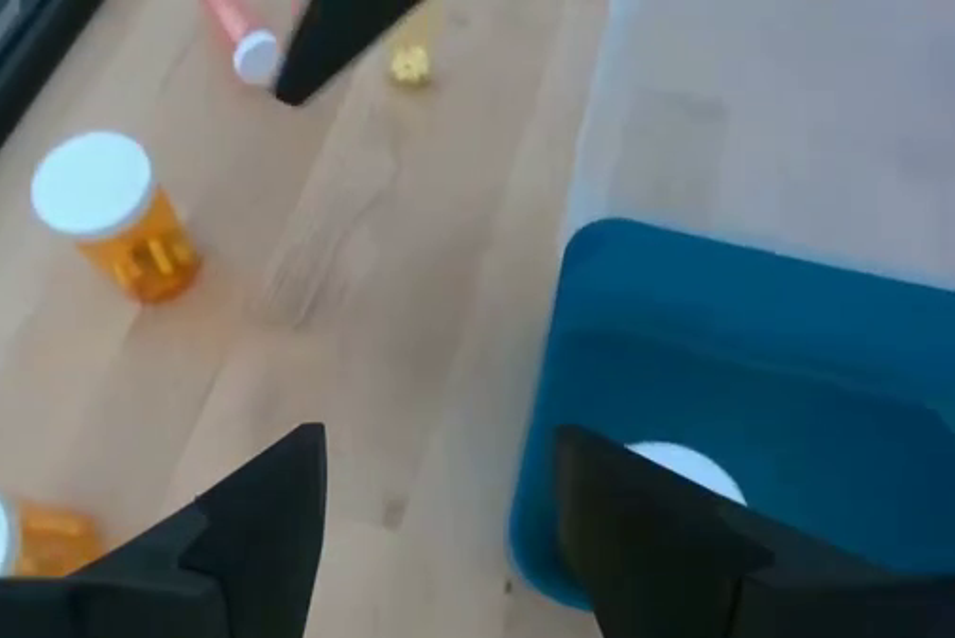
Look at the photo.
Along the line the hand is pointing, how far ahead of the fingertips does the blue bin at 795,366 lie? Tell me briefly.
Answer: About 13.7cm.
Before grasping the blue bin at 795,366, does the gripper need to go left?
Answer: No
